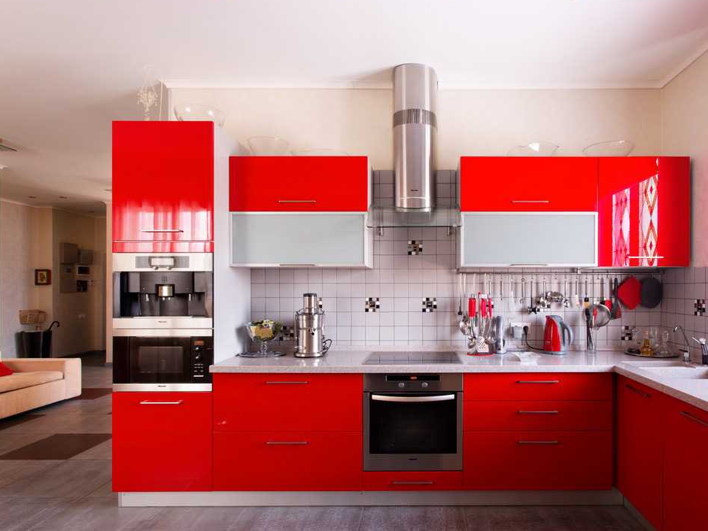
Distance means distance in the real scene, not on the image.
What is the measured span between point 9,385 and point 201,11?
159 inches

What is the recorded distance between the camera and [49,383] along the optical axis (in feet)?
16.1

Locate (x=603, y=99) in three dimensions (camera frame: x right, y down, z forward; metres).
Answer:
(1.76, -1.17, 3.14)

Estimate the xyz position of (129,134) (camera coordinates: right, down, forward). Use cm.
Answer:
(-126, -74, 267)

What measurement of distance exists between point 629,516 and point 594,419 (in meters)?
0.54

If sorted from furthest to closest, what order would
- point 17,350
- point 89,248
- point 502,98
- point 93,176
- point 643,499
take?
point 89,248 → point 17,350 → point 93,176 → point 502,98 → point 643,499

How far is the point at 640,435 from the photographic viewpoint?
221 centimetres

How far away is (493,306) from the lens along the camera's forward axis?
3.08m

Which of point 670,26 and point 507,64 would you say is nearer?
point 670,26

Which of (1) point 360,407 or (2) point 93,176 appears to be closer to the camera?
(1) point 360,407

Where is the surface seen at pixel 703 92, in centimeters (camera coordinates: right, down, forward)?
(210, -104, 265)

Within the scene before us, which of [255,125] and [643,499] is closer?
[643,499]

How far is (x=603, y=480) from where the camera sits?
2.45m

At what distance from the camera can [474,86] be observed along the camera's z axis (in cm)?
319

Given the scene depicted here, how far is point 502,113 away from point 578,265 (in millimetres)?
1214

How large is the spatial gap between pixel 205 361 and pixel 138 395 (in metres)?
0.42

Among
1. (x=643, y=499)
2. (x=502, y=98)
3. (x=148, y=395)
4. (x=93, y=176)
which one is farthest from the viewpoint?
(x=93, y=176)

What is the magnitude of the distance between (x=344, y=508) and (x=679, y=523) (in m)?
1.64

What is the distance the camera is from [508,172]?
2778 mm

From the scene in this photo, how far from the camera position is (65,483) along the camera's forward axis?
3.03 meters

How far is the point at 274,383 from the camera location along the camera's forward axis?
258 centimetres

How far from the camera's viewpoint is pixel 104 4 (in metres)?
2.42

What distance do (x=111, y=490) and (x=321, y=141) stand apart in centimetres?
262
